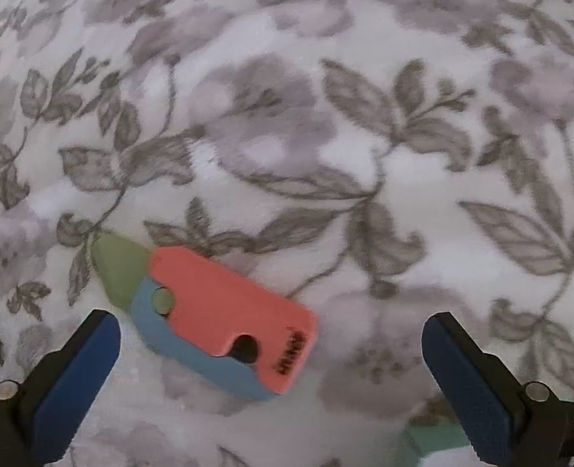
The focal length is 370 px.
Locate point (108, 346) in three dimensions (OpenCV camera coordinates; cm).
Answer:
(-5.2, 3.5, 9.5)

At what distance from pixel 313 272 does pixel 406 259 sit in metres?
0.039

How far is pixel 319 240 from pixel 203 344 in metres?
0.062

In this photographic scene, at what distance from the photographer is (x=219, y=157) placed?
0.161m

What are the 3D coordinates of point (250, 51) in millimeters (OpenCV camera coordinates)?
(-18, -95, 174)

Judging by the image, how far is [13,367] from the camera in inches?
5.92

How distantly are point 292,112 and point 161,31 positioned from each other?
0.104 metres

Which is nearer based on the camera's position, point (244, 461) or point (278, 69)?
point (244, 461)

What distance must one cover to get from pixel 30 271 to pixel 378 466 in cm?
19.6

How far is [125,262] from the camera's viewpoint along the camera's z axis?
14.3cm

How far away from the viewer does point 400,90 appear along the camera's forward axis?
0.527 feet

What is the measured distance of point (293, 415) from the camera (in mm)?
137

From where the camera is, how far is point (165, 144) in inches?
6.52

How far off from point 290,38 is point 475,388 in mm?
178

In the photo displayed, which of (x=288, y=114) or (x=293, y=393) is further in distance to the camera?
(x=288, y=114)

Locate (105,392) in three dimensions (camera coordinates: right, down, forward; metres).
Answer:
(-0.084, 0.076, 0.145)

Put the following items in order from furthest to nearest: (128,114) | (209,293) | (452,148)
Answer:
1. (128,114)
2. (452,148)
3. (209,293)

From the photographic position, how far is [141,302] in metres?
0.134

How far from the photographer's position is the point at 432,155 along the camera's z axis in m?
0.153

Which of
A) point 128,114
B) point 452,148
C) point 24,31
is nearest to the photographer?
point 452,148

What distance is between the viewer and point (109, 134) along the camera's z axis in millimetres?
172

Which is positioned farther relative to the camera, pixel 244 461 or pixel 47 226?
pixel 47 226

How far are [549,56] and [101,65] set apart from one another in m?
0.275
